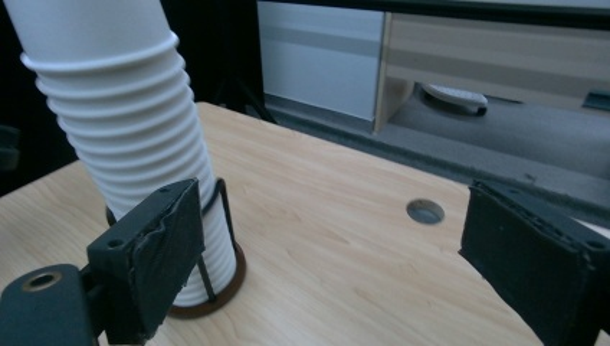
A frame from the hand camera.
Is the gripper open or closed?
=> Open
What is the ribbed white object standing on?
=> A round brown base on the table
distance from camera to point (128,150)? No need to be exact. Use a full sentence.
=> The range from the camera to point (128,150) is 8 inches.
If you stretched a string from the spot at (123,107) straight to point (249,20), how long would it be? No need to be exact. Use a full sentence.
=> The 3D distance between the spot at (123,107) and point (249,20) comes to 59 inches.
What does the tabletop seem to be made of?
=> It seems to be made of light wood or a wood-look laminate.
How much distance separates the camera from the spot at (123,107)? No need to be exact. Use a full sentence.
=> The spot at (123,107) has a depth from the camera of 7 inches.
